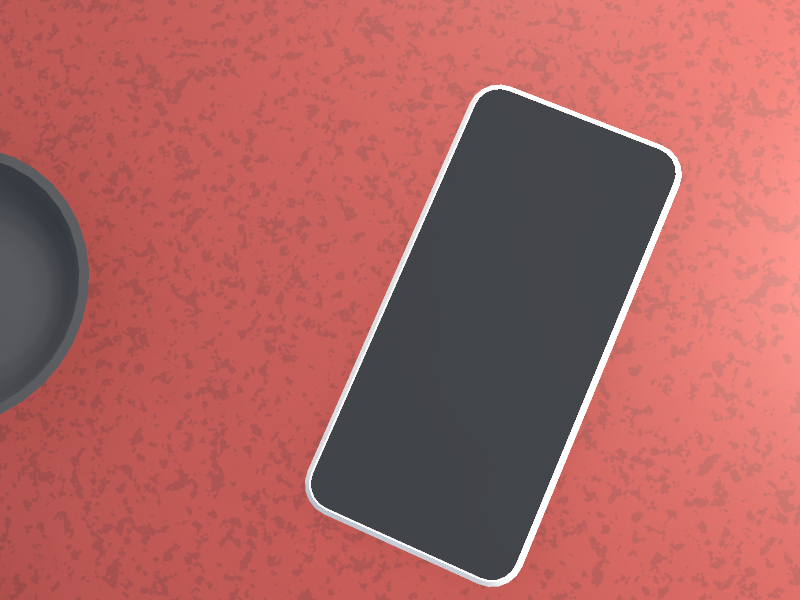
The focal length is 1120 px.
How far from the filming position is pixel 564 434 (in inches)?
13.05

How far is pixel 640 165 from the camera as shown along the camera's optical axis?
0.343 m

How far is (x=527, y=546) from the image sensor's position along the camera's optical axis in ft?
1.076

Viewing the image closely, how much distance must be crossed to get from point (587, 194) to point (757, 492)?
10.2 centimetres

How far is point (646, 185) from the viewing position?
34.1 cm

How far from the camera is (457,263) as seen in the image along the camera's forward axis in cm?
34.2

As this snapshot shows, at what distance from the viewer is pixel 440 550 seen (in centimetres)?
32.9

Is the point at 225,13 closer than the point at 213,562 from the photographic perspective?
No

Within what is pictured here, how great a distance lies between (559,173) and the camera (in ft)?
1.129

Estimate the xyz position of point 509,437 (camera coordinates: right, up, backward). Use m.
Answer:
(0.033, -0.041, -0.332)

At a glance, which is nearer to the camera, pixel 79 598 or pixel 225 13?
pixel 79 598

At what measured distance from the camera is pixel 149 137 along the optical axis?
36.5cm

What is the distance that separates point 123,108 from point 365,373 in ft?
0.395

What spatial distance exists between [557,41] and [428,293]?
93 mm

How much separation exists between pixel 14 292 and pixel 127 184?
1.95 inches

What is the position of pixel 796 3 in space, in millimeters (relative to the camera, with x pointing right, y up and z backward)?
(126, 94, -356)
